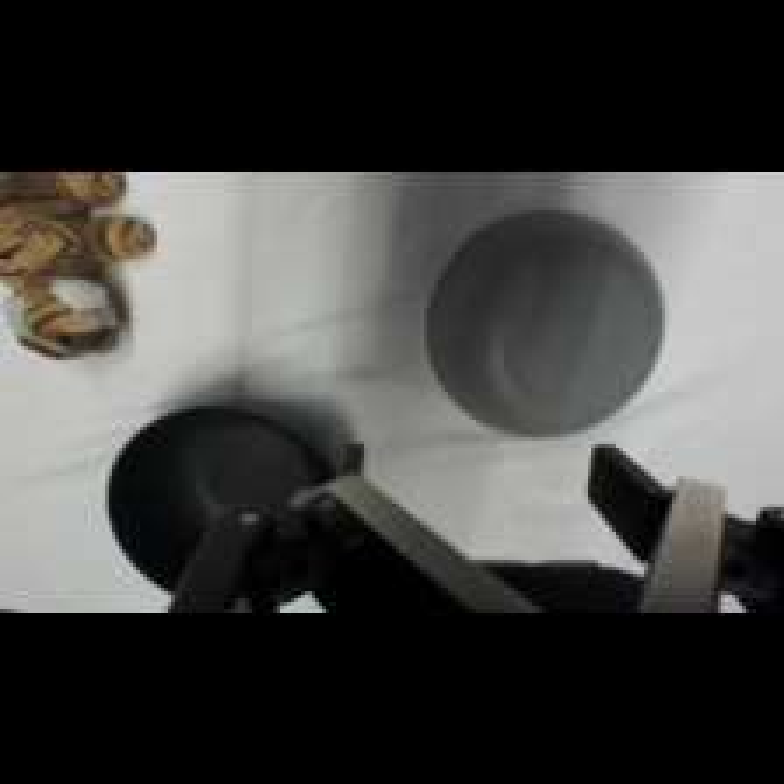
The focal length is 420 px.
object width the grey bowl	154 mm
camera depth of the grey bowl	268 mm
